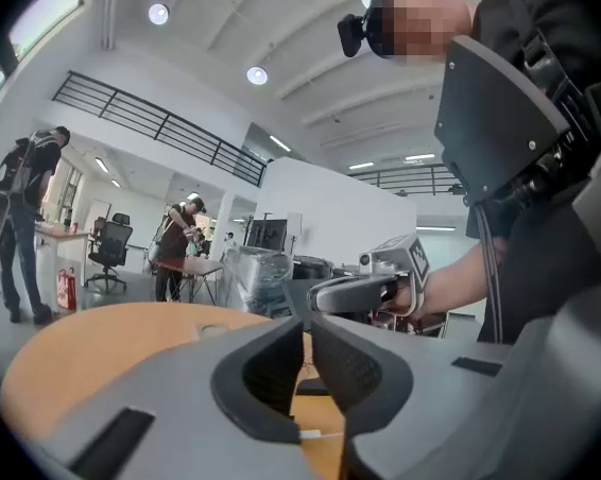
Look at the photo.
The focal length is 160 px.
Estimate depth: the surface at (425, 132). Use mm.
Maybe 5147 millimetres.
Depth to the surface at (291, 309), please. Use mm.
It's 1183 millimetres away.
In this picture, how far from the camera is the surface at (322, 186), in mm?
Roughly 4020 millimetres from the viewpoint.
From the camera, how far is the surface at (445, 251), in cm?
Its depth is about 438.6 centimetres.
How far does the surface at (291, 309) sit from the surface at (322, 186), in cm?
Close to 349.8 centimetres.
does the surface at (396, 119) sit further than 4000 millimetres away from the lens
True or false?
true
